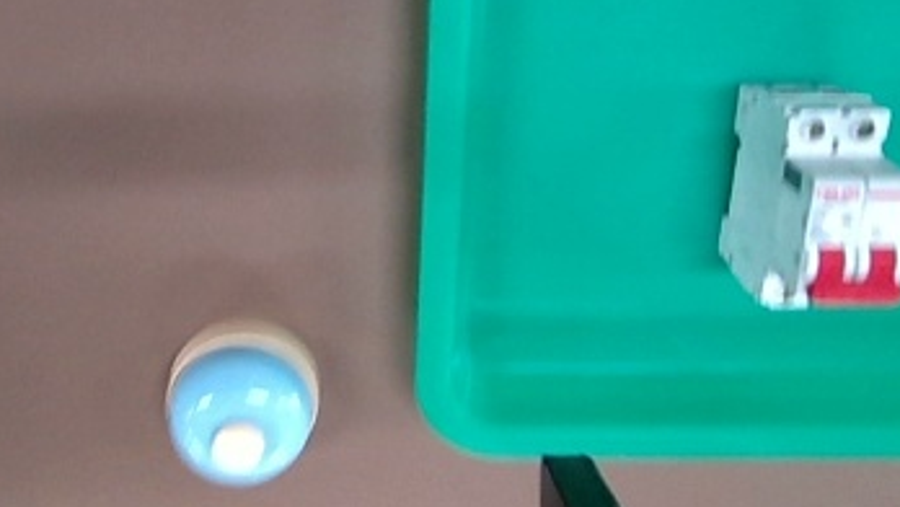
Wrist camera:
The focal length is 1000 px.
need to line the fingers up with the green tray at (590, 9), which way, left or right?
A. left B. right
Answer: B.
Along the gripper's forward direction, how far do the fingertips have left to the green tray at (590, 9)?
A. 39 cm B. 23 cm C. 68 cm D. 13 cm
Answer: B.
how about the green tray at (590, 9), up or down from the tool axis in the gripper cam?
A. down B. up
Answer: B.
